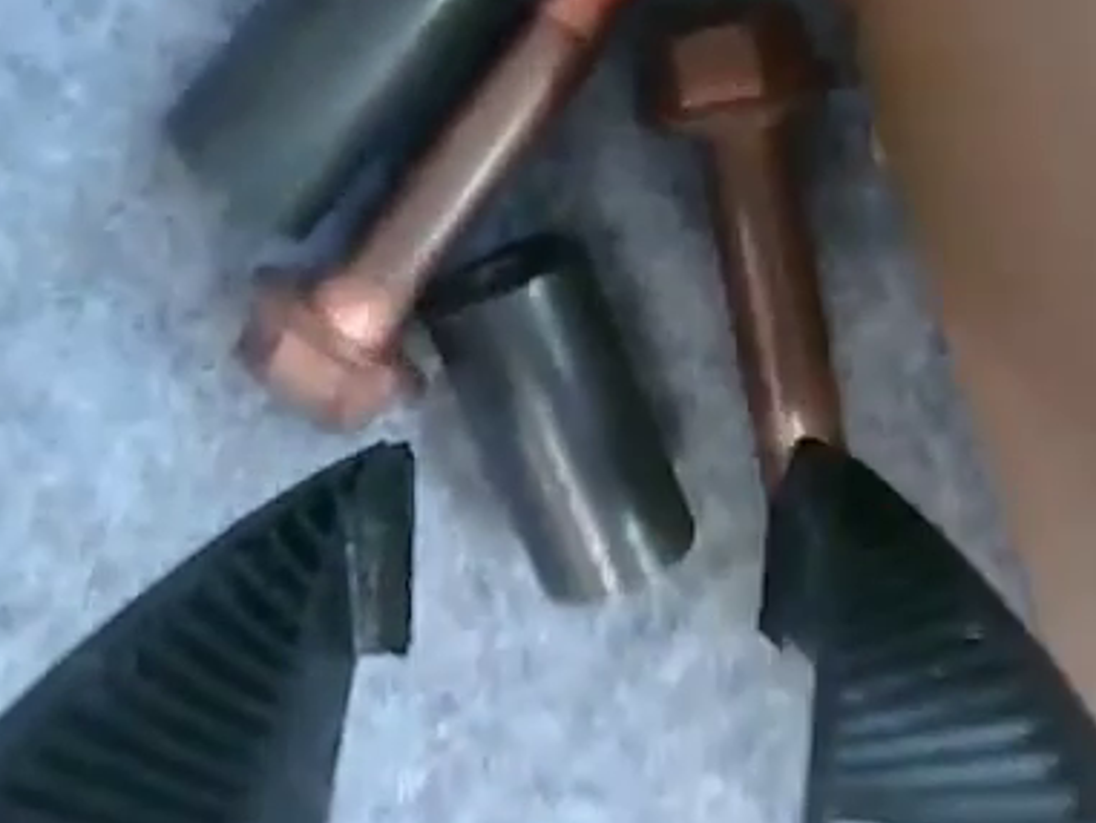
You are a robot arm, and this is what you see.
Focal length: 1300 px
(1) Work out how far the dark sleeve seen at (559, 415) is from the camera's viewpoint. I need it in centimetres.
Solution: approx. 13 centimetres
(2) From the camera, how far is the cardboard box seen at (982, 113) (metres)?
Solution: approx. 0.10 metres
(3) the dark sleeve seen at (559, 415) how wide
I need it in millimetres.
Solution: approx. 18 millimetres
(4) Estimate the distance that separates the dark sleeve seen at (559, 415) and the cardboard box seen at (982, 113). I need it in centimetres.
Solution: approx. 5 centimetres
